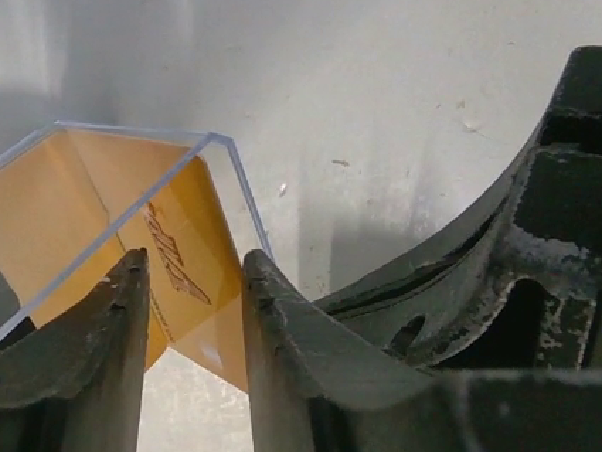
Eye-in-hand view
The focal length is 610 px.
- Could you estimate how much farther pixel (339, 81) is from the camera than pixel (85, 217)? A rough figure will do. Don't use digits.
- Four centimetres.
- How far away from the viewer does the credit cards located at (6, 228) sit? A rough figure will do. Don't use digits.
- Fifteen centimetres.
- How far does the camera sit from pixel (291, 84)? A rough figure will do. Don't use digits.
- Nineteen centimetres.
- How far apart, point to point, are pixel (368, 350) and the credit cards located at (6, 228)? A rough figure will do. Don't use digits.
- Eleven centimetres.
- Nearer to camera: pixel (431, 14), or pixel (34, 379)?
- Pixel (34, 379).
- Which is more close to camera, pixel (68, 176) or pixel (368, 350)?
- Pixel (368, 350).
